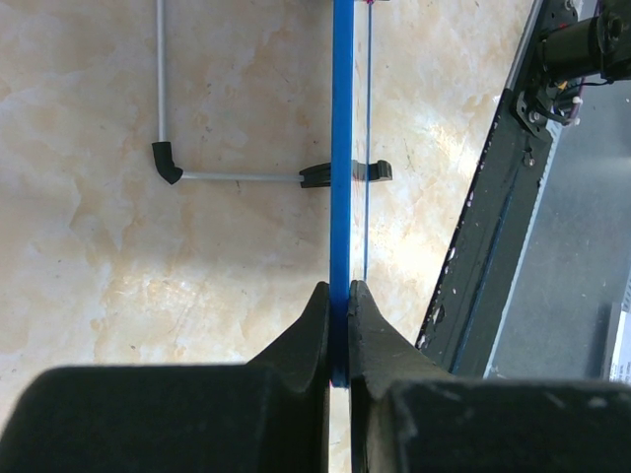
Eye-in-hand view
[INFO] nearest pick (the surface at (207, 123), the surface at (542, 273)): the surface at (207, 123)
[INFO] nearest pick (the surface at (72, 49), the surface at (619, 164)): the surface at (72, 49)
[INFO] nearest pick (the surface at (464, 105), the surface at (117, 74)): the surface at (117, 74)
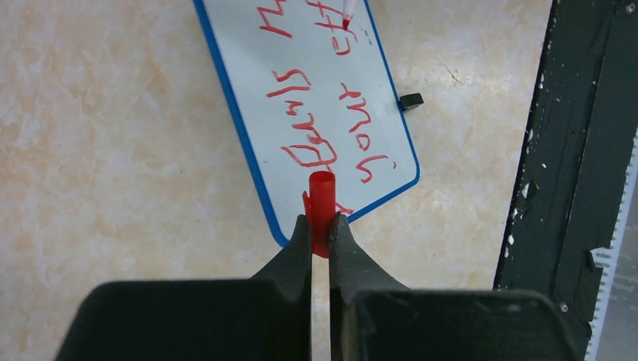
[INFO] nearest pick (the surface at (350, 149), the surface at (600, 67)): the surface at (350, 149)
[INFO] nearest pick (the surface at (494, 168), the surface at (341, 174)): the surface at (341, 174)
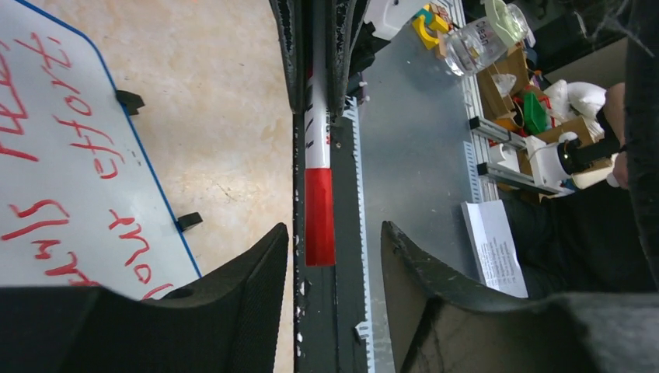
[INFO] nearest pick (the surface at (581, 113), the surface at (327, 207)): the surface at (327, 207)
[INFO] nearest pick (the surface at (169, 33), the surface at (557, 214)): the surface at (169, 33)
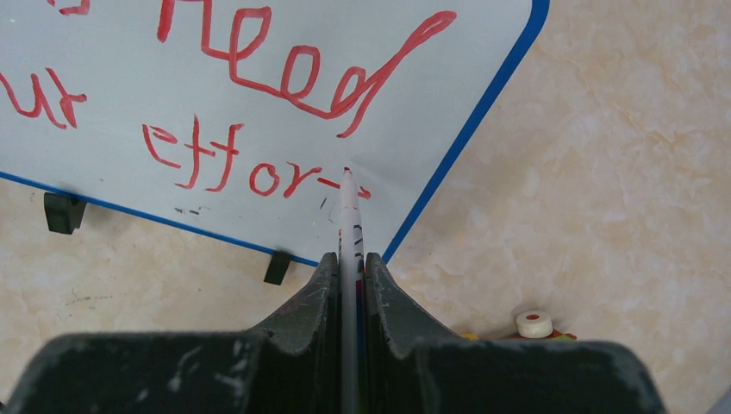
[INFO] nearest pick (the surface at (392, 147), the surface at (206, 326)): the surface at (392, 147)
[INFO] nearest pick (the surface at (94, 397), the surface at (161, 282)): the surface at (94, 397)
